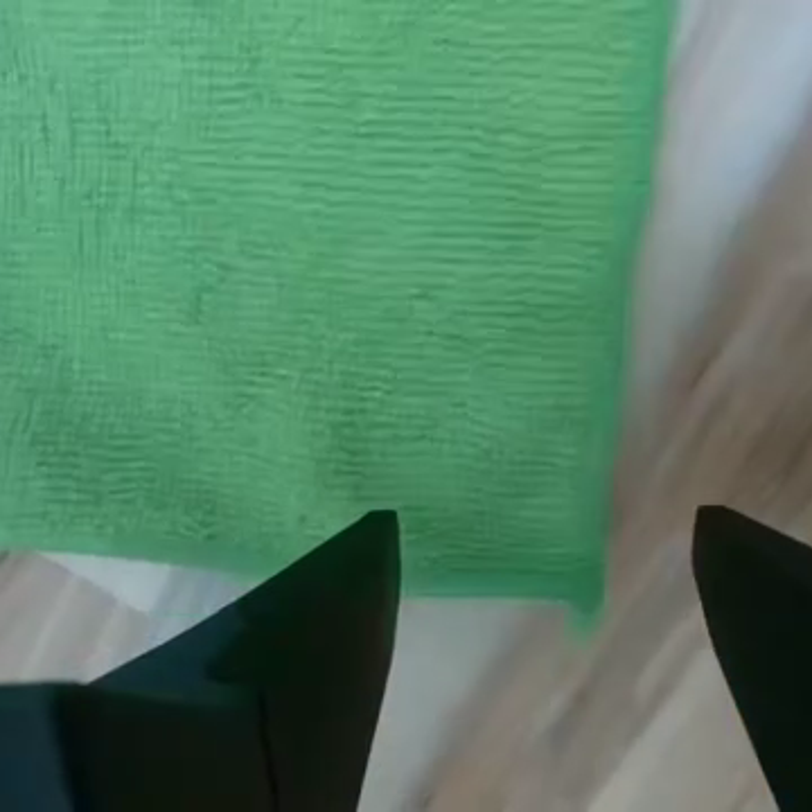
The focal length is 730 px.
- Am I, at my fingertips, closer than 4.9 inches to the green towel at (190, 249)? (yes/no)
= yes
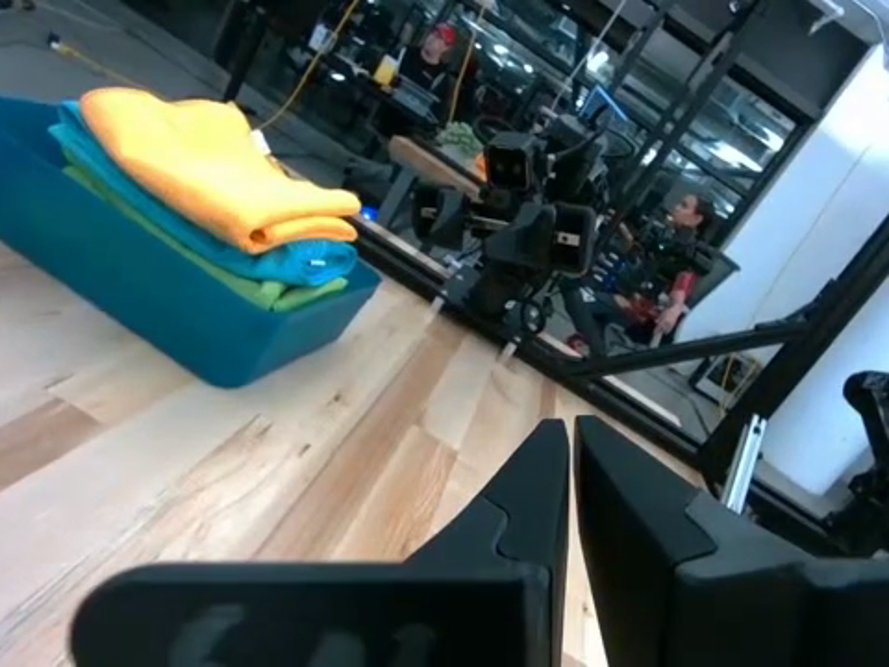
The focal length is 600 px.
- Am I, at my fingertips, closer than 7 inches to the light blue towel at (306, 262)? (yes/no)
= no
